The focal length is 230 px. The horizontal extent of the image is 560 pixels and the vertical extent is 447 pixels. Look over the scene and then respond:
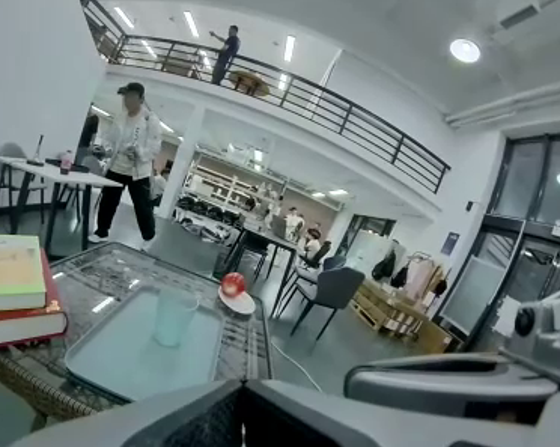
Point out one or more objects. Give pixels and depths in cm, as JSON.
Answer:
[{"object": "cup", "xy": [176, 316], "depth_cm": 35.7}]

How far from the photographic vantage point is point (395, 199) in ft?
16.919

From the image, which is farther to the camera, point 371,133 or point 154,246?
point 371,133

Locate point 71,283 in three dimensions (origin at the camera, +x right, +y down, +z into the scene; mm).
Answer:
(-492, 123, 388)

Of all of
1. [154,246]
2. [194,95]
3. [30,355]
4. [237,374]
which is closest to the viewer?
[30,355]

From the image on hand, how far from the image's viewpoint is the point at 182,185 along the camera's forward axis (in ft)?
14.070

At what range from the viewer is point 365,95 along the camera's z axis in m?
4.620

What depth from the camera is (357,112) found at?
458.5 cm

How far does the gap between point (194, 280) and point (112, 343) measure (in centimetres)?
43.2

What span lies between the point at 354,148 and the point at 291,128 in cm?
123.5

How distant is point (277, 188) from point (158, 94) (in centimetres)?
310.0

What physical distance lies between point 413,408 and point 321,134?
4623mm

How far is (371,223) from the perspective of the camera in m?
5.891

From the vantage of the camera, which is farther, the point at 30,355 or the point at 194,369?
the point at 194,369

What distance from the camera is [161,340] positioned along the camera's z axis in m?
0.357

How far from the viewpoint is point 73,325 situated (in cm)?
28.4

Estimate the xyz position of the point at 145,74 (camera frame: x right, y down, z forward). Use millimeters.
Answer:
(-2509, -3154, 3832)

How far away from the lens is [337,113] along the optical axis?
452.2 cm
